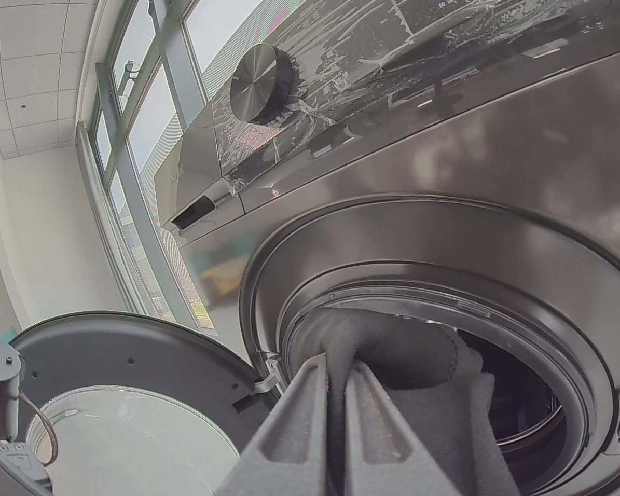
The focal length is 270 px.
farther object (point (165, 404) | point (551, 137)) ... Point (165, 404)
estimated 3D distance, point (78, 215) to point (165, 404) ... 374.5cm
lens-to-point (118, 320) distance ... 27.7cm
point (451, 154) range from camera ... 12.4cm
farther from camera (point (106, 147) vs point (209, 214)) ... Point (106, 147)
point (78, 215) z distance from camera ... 278.2cm
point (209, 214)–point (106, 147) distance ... 350.8cm
